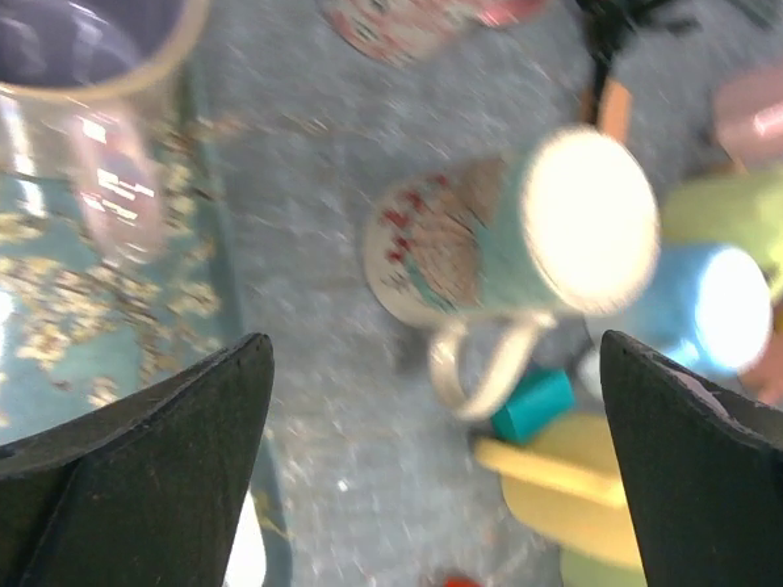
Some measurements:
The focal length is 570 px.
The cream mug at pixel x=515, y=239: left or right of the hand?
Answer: right
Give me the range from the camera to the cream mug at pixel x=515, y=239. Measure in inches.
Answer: 8.4
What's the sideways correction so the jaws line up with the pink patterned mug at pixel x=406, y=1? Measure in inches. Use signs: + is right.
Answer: -0.5
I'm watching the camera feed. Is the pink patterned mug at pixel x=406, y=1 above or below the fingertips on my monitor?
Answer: above
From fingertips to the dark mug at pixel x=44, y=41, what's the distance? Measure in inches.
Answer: 9.2
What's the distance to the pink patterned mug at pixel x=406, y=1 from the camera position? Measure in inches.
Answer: 10.9
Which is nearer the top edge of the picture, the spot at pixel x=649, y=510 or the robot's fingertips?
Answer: the robot's fingertips
